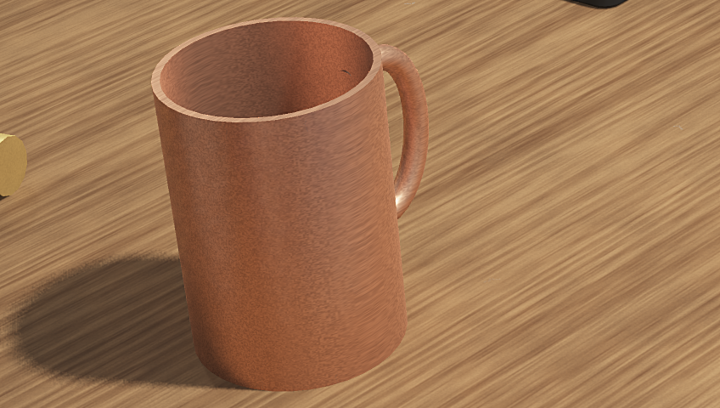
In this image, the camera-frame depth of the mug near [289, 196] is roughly 70 centimeters.
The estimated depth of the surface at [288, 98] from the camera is 77 centimeters.
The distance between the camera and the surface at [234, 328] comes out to 73 centimeters.
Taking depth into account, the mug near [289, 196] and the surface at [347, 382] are 8 centimeters apart.
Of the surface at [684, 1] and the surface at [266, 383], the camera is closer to the surface at [266, 383].
